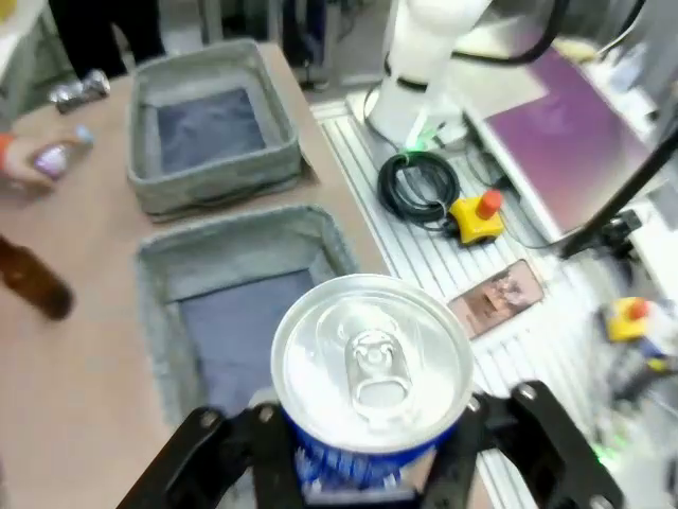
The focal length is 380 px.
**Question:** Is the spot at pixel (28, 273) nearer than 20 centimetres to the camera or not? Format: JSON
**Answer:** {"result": false}

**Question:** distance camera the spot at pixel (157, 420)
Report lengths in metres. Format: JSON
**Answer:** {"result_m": 0.374}

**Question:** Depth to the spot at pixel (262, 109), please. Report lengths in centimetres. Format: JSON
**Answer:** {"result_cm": 58.8}

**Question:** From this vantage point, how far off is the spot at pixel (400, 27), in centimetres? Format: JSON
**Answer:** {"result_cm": 56.1}

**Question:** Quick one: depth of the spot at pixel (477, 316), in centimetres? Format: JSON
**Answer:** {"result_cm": 57.2}

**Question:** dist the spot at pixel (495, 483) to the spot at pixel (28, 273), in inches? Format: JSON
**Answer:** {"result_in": 27.0}

